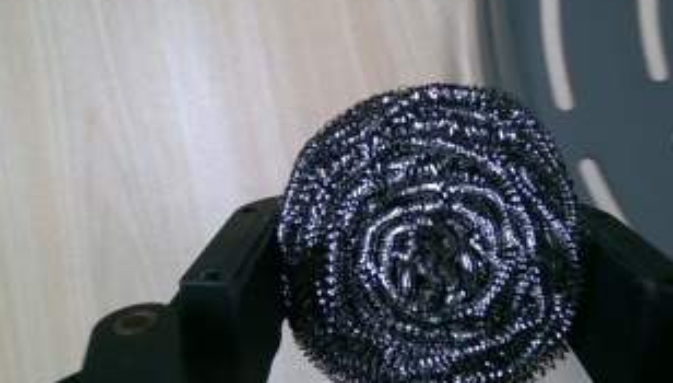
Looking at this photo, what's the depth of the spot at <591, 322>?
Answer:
0.075m
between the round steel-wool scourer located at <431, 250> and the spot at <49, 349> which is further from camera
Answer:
The spot at <49, 349>
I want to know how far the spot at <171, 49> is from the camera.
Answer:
0.210m
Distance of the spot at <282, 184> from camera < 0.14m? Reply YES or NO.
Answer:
NO
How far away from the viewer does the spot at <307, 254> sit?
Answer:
0.071m
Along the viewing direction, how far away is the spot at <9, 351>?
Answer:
0.208m
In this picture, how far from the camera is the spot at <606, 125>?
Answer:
0.185m
